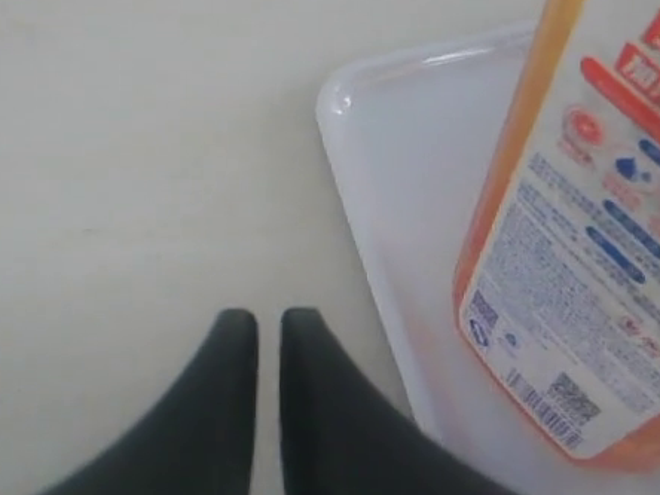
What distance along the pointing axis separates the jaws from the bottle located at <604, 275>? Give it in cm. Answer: 5.9 cm
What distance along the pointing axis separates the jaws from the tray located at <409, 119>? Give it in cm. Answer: 24.0 cm
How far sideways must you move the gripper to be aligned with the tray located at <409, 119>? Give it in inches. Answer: right: 2.5 in
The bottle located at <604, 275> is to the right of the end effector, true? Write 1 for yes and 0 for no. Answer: 1
